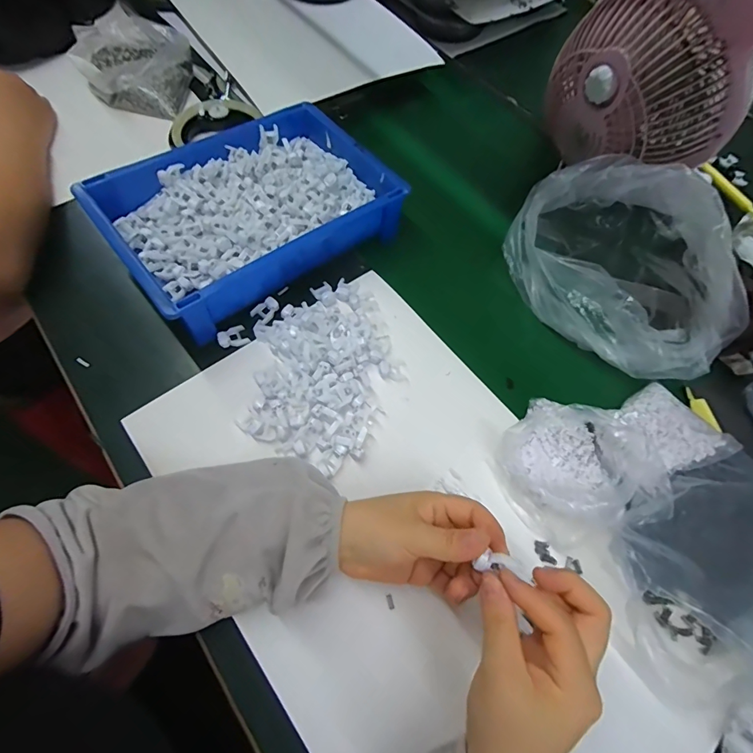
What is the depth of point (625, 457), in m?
0.358
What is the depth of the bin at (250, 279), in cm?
46.1
